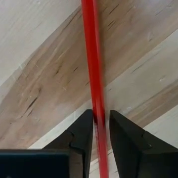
Input: Looking at this photo, what's the depth of the red pencil located at (93, 74)?
Output: 0.092 m.
Input: How far apart sideways are the gripper tips and the red pencil located at (93, 74), and in what direction?
Output: Left 0.007 m.
Input: in gripper-cam coordinates, is the red pencil located at (93, 74) an up move or a down move?
Output: Up.
